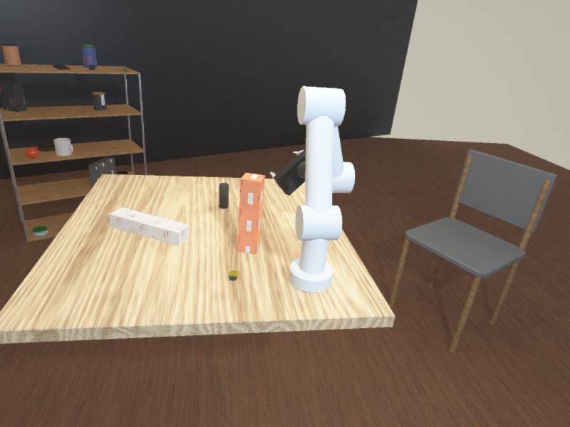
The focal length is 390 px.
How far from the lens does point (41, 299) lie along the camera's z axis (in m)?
0.706

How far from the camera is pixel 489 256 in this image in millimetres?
1819

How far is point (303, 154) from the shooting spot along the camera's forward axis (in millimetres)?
1012

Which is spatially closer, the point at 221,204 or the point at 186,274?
the point at 186,274

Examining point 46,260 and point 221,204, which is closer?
point 46,260

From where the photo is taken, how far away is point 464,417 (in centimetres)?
155.9

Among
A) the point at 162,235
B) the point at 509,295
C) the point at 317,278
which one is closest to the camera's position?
the point at 317,278

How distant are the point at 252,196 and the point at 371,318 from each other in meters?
0.349

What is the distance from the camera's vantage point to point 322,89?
0.733m

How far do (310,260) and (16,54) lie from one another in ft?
7.579

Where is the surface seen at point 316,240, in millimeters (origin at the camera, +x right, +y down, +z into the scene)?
(61, 52, 760)

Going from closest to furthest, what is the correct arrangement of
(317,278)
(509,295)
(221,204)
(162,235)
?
(317,278) < (162,235) < (221,204) < (509,295)

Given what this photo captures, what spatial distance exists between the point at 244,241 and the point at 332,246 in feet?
0.739

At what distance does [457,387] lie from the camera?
1692 mm

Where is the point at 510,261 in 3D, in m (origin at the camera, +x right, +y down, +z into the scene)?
(1.035, 0.221, 1.803)

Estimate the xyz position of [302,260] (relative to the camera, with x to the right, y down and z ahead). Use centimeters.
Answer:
(3.5, 9.4, 79.4)

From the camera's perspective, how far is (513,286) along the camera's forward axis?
2456 mm

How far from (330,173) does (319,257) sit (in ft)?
0.549

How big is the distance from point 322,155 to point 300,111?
100mm

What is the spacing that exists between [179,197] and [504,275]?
7.522 feet

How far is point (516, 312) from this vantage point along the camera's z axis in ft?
7.276

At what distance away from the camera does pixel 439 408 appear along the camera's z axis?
1.588 m

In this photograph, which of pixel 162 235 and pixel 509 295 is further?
pixel 509 295
